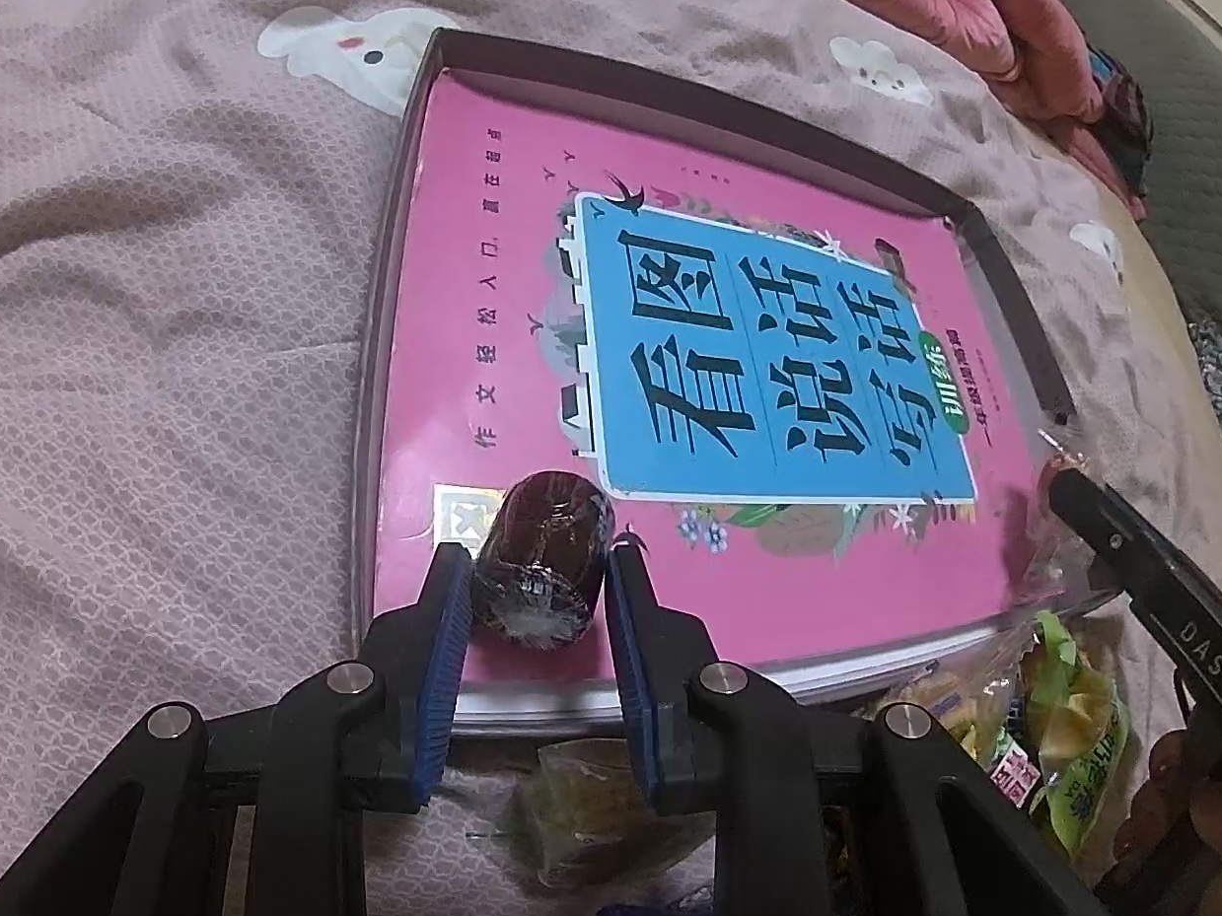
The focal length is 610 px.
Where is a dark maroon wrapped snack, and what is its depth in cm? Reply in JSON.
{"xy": [545, 554], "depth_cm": 11.1}
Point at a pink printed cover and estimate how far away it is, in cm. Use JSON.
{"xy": [62, 223], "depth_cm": 13.9}
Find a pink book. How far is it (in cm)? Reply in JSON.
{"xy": [516, 282], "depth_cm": 18.4}
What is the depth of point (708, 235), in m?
0.222
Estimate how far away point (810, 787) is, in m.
0.056
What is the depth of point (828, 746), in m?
0.066
